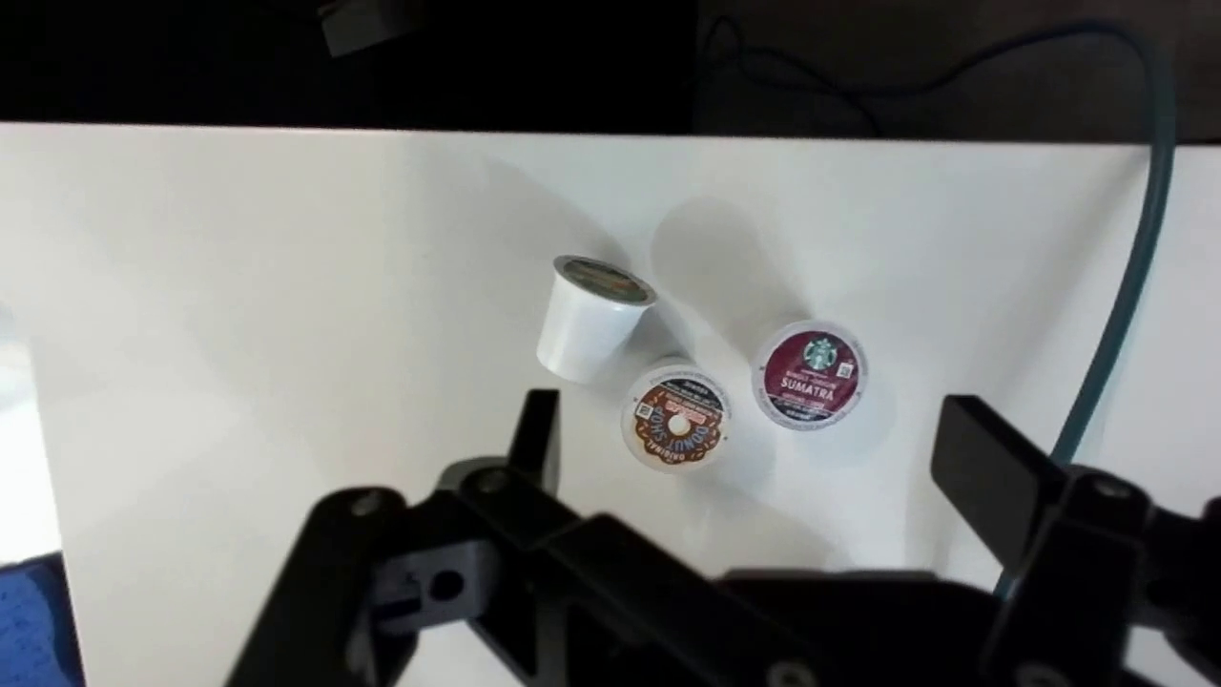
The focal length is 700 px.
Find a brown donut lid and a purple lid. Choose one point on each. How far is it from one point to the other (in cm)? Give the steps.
Brown donut lid: pixel (677, 420), depth ≈ 31.7 cm
Purple lid: pixel (811, 376), depth ≈ 31.1 cm
Difference in the image plane ≈ 6.2 cm
Depth difference = 31.7 − 31.1 = 0.6 cm
Distance = √(difference in the image plane² + depth difference²) = √(6.2² + 0.6²) = 6.2 cm
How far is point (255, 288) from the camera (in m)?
0.36
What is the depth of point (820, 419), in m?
0.32
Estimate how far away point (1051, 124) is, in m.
1.14
